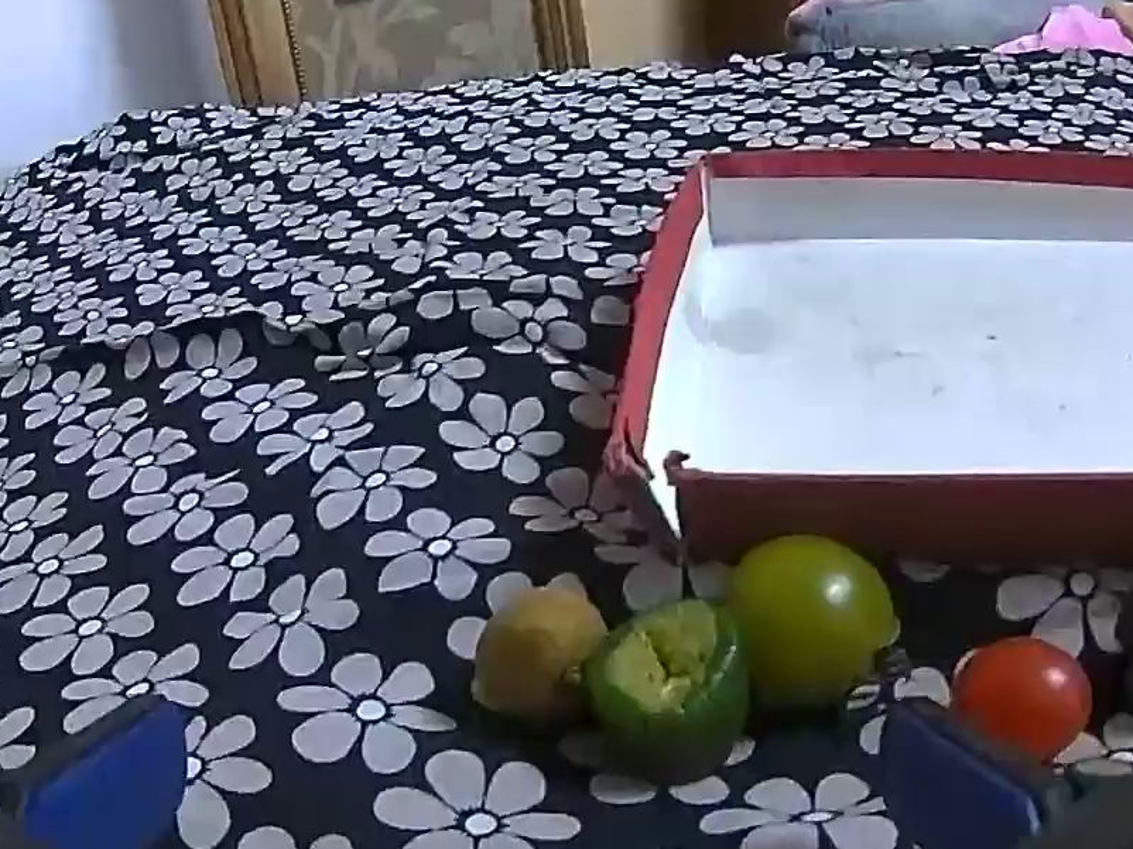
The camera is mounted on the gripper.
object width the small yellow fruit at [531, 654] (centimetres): 2
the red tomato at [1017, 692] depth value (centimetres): 18
